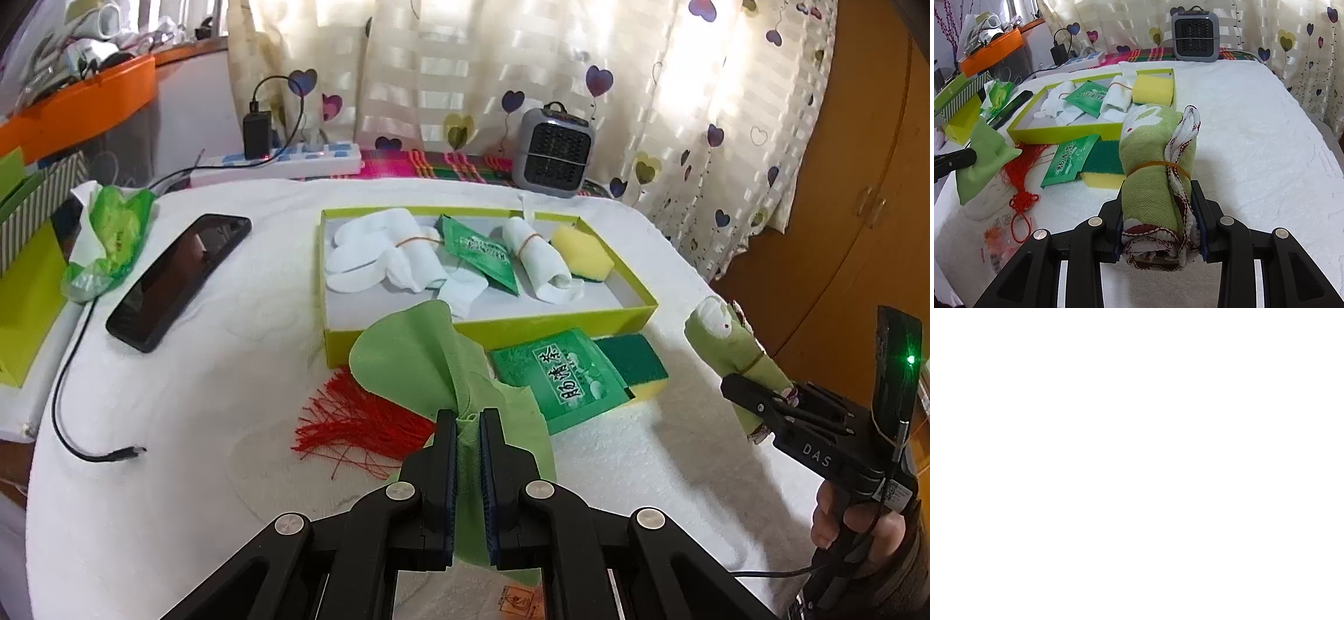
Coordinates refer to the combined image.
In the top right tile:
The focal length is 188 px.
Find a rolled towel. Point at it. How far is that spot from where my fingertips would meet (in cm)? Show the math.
Where the fingertips would meet: pixel (1160, 190), depth ~ 12.9 cm
Rolled towel: pixel (1157, 154), depth ~ 10.6 cm
Forward = object depth - fingertip depth = 10.6 - 12.9 = -2.3 cm
Right of the fingertips ~ -0.2 cm
Down from the fingertips ~ -2.8 cm
Total distance = sqrt(forward**2 + right**2 + down**2) = sqrt((-2.3)**2 + (-0.2)**2 + (-2.8)**2) = 3.6 cm
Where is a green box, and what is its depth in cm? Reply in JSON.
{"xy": [1063, 134], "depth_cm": 23.2}
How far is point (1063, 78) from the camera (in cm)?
45.1
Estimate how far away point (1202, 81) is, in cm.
33.6
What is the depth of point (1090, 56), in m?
0.524
